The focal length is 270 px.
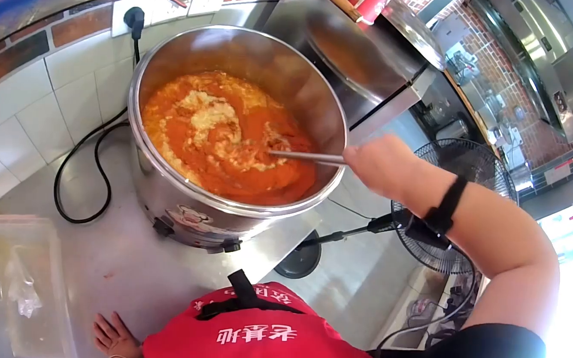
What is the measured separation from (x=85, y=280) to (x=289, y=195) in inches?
21.54

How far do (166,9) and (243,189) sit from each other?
0.41 m

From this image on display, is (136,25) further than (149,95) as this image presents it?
No

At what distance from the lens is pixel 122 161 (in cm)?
61.6

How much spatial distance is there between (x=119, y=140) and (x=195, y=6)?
1.345ft

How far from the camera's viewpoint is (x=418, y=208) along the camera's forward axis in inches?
11.76

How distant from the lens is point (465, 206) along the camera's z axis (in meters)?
0.25

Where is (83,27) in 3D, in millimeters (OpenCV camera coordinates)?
(-351, -278, 306)

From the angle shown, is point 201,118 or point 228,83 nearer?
point 201,118

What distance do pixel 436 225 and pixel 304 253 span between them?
141.4cm

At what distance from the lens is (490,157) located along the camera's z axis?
249.8 cm

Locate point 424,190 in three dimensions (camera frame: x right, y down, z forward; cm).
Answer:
(16.9, 1.2, 29.2)

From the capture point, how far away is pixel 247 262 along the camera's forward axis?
0.69 m

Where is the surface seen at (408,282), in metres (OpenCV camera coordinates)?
(1.099, 0.894, 2.033)

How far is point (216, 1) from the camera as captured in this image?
19.11 inches

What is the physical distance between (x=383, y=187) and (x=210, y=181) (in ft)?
1.00

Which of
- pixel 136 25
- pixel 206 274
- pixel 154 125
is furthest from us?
pixel 206 274

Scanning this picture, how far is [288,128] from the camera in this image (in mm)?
658

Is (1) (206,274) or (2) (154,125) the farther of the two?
(1) (206,274)

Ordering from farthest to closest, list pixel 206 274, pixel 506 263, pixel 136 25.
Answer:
1. pixel 206 274
2. pixel 136 25
3. pixel 506 263

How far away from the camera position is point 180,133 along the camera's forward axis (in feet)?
1.61

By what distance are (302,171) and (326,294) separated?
139.4 cm

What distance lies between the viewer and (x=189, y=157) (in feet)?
1.57
